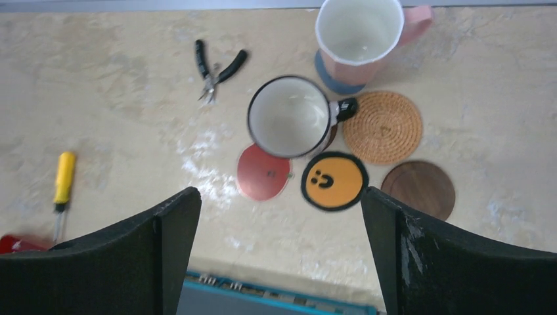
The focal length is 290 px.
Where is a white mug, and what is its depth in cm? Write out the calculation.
Position in the image: (293, 114)
Endpoints: (251, 101), (330, 133)
Span in pixels = √((330 - 251)² + (133 - 101)²) = 85 px
True span ≈ 9.2 cm
Distance = focal length × true span / span in pixels = 290 × 9.2 / 85 = 31.4 cm
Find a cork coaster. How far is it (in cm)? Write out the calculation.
Position in the image: (383, 128)
Endpoints: (343, 127), (422, 127)
Span in pixels = 422 - 343 = 79 px
True span ≈ 9.9 cm
Distance = focal length × true span / span in pixels = 290 × 9.9 / 79 = 36.3 cm
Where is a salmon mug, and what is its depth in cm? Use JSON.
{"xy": [364, 27], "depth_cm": 31.7}
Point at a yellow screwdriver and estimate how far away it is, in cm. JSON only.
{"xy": [66, 160], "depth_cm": 46.0}
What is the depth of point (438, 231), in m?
0.09
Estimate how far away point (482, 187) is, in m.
0.35
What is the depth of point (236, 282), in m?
0.40
